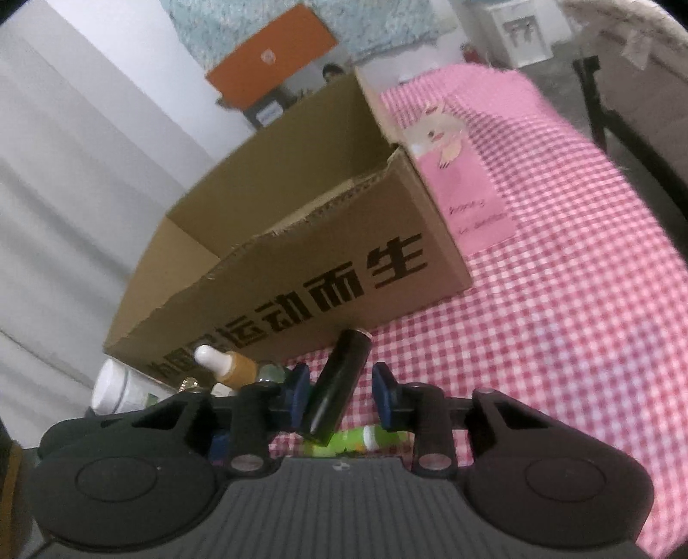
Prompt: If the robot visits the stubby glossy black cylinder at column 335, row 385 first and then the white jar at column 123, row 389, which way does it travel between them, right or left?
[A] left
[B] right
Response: [A]

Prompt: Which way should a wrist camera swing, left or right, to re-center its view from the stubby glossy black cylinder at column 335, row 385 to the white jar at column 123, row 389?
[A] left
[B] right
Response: [A]

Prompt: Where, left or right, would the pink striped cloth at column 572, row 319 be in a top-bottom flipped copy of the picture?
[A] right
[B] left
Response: [A]

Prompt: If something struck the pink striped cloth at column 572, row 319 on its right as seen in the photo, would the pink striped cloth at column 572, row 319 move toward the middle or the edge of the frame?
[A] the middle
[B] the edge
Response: [A]

